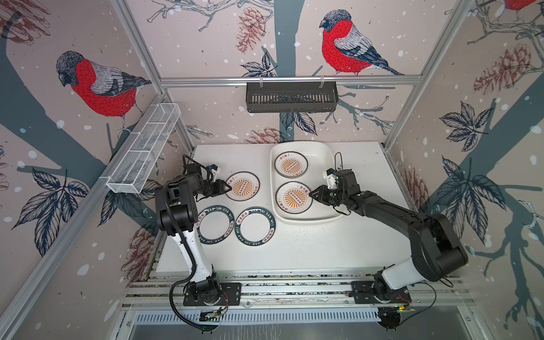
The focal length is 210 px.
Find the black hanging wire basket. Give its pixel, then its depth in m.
(260, 97), 0.956 m
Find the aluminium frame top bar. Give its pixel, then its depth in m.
(165, 81), 0.944 m
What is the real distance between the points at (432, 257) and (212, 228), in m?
0.78
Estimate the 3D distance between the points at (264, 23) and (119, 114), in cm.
63.7
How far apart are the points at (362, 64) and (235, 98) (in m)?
0.61
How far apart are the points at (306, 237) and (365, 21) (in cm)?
90.5
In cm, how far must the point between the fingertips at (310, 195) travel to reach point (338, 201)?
15.3
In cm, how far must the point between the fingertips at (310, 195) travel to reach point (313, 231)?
15.9
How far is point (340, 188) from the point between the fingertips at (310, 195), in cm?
18.3
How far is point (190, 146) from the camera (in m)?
1.25
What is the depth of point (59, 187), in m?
0.54
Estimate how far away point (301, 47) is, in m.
0.87
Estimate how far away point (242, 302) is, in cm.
74.0
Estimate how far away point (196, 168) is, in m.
0.87
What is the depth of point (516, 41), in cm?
56.1
